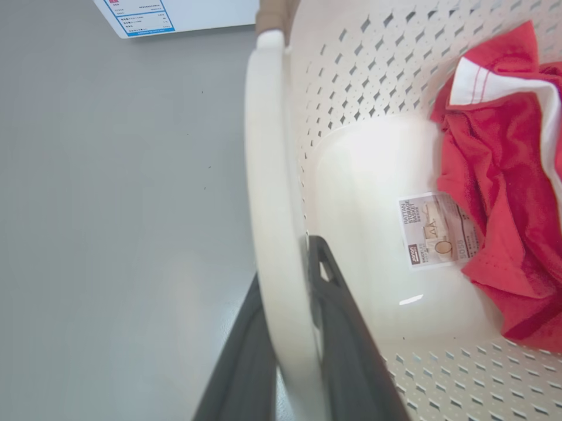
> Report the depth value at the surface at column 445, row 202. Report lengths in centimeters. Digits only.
20.8
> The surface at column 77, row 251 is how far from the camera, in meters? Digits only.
0.217
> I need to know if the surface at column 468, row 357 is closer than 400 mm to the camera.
yes
